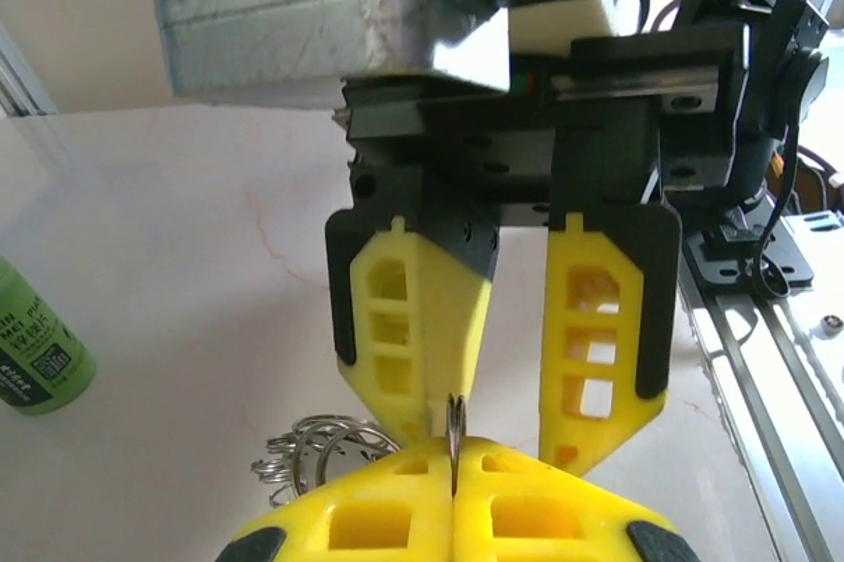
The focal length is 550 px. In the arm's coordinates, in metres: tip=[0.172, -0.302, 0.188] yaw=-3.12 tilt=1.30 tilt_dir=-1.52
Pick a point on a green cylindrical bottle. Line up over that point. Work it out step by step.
Green cylindrical bottle: at (48, 368)
Going straight down, the gripper lands: below the image
Error right in the image ≈ -0.252 m
Error up in the image ≈ 0.147 m
Image right, in the arm's axes = (cos(yaw), sin(yaw)) = (cos(-3.12), sin(-3.12)) = (-1.000, -0.022)
Image up, in the arm's axes = (-sin(yaw), cos(yaw)) = (0.022, -1.000)
Move = error right × image right + error up × image up = -0.252 × (-1.000, -0.022) + 0.147 × (0.022, -1.000) = (0.255, -0.141) m
Goal = tip + move = (0.172, -0.302) + (0.255, -0.141) = (0.427, -0.443) m
Distance to move = √(0.255² + (-0.141)²) = 0.291 m
Lined up already (within 0.02 m)? 0.291 ≥ 0.02, so no
